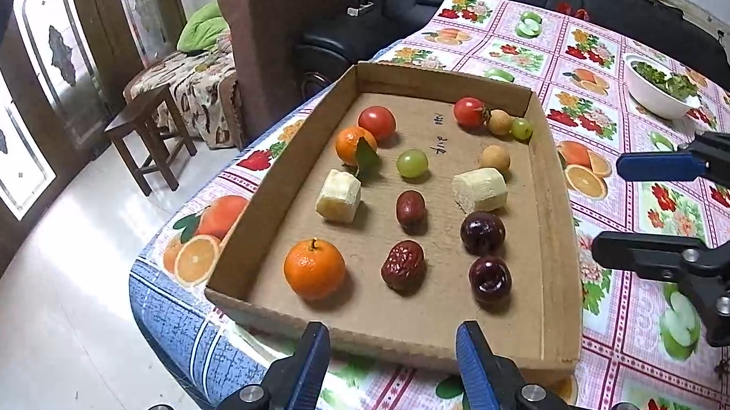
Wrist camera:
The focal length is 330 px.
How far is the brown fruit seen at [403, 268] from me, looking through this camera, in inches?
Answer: 7.7 inches
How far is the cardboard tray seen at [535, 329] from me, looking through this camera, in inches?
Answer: 7.4 inches
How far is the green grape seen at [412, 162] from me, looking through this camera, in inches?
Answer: 9.9 inches
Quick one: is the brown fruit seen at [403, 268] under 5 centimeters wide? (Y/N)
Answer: Y
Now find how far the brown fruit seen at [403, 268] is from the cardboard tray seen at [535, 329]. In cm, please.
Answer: 9.1 centimeters
